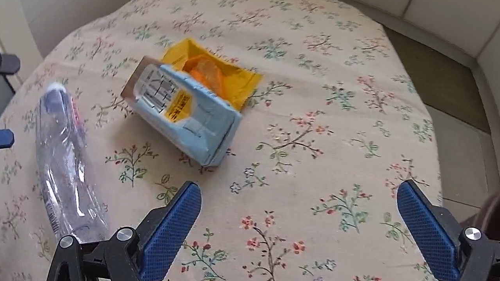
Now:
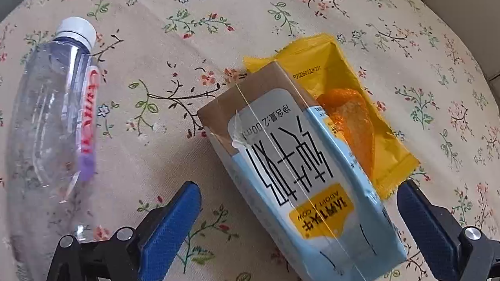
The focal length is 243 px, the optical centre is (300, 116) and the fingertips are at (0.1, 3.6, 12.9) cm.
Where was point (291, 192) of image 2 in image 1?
[163, 104]
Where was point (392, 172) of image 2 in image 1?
[245, 88]
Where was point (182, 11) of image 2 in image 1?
[109, 64]
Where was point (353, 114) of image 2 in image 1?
[203, 67]
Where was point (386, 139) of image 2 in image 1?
[237, 74]
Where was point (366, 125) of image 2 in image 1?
[215, 70]
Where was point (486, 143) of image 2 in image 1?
[360, 50]
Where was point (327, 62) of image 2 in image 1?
[188, 49]
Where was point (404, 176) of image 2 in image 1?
[254, 87]
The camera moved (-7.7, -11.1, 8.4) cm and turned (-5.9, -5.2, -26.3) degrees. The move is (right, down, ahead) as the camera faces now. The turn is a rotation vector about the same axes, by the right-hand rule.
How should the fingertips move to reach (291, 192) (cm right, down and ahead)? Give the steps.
In image 1: (163, 104)
Lens distortion: too large to triangulate
Depth by eye ~ 10.5 cm
Right of the camera = (x - centre x) * depth / focal length = (291 - 300) * 10.5 / 243 = -0.4 cm
Down from the camera = (y - centre y) * depth / focal length = (192 - 116) * 10.5 / 243 = 3.3 cm
Offset = (right, down, depth) - fingertips = (-0.4, 3.3, 10.5) - (0.1, 3.6, 12.9) = (-0.5, -0.3, -2.4) cm
Would the fingertips close on that exact spot? yes
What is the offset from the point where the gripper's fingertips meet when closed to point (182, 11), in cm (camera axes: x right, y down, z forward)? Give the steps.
In image 1: (109, 64)
Lens distortion: too large to triangulate
Depth by eye ~ 16.3 cm
Right of the camera ~ -9.4 cm
Down from the camera ~ -8.3 cm
Offset = (right, down, depth) - fingertips = (-9.4, -8.3, 16.3) - (0.1, 3.6, 12.9) = (-9.5, -11.9, 3.4) cm
Would the fingertips close on that exact spot? no
